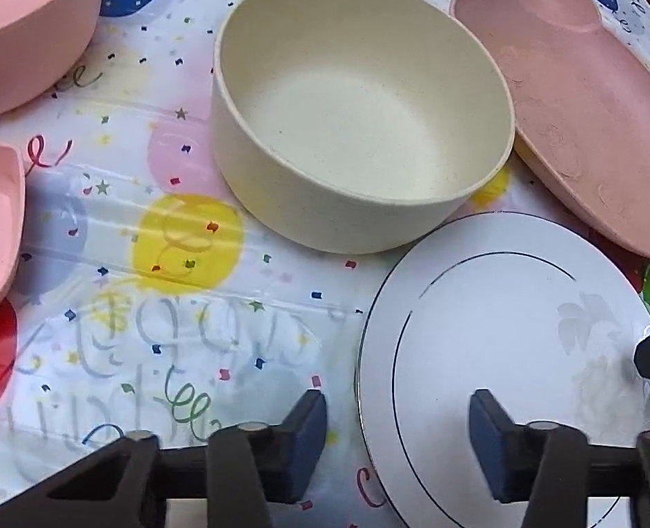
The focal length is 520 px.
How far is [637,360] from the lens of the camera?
188 millimetres

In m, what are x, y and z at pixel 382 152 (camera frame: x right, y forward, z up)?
(0.025, 0.226, 0.050)

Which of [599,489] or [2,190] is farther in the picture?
[2,190]

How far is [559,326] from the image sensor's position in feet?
0.695

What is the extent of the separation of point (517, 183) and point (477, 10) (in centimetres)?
10.8

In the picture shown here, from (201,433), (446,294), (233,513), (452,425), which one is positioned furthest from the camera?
(446,294)

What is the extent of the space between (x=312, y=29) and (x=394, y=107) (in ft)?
0.181

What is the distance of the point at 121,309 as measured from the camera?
17.1cm

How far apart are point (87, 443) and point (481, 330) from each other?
0.155 meters

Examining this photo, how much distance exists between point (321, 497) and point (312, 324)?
0.061m

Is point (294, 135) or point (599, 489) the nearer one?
point (599, 489)

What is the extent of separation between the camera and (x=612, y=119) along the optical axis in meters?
0.282

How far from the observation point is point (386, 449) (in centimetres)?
16.9

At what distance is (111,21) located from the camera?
0.724 feet

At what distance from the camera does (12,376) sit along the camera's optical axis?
15.2cm

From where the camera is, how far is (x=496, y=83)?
187mm

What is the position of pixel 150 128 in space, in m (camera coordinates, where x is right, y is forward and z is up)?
(-0.074, 0.201, 0.056)

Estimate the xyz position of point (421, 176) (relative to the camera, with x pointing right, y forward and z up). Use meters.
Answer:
(0.042, 0.225, 0.039)

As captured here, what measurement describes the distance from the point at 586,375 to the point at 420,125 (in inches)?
5.40

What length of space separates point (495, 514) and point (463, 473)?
2.1 cm

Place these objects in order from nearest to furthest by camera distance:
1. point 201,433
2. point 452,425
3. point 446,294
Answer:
1. point 201,433
2. point 452,425
3. point 446,294

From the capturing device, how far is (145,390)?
16.3 cm

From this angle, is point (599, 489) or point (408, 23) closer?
point (599, 489)
